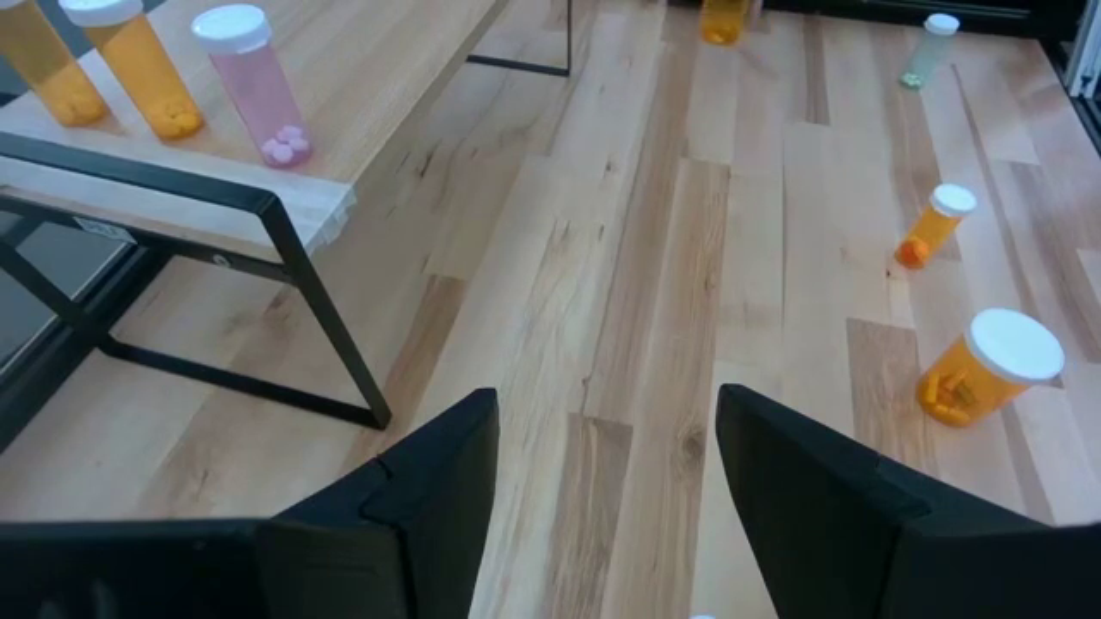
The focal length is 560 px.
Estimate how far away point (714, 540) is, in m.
0.30
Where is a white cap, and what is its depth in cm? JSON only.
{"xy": [1015, 346], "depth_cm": 29.6}
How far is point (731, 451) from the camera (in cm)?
9.7
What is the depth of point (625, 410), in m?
0.34
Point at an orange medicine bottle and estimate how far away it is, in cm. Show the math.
Pixel: (953, 200)
Edges: (899, 262), (964, 187)
Apparent size = √((964 - 899)² + (262 - 187)²) = 99 px
Physical size ≈ 6.6 cm
Depth = focal length × physical size / apparent size = 560 × 6.6 / 99 = 37.3 cm
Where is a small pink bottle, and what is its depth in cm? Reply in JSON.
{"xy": [231, 28], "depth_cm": 20.7}
